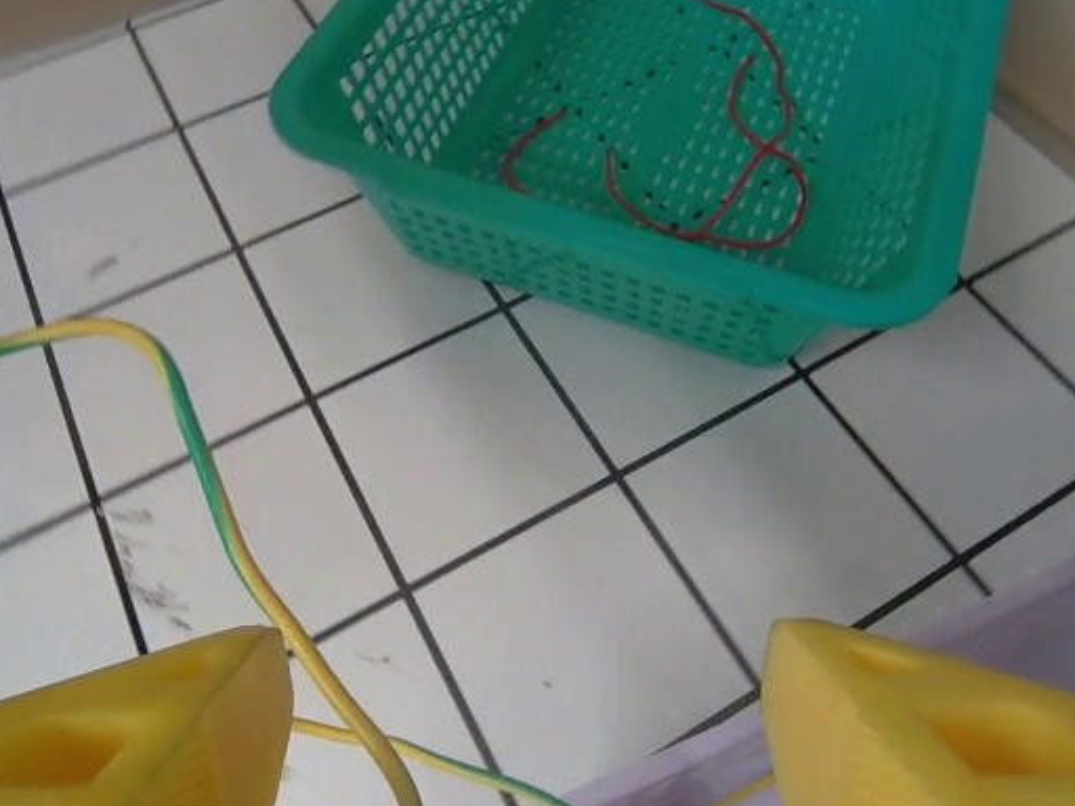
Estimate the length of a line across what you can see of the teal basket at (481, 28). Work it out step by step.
Actual span ~ 27.4 cm
Edges: (271, 107), (985, 107)
Apparent span = 985 - 271 = 714 px
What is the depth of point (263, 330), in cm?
39.5
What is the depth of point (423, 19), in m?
0.399
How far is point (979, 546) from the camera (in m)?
0.334
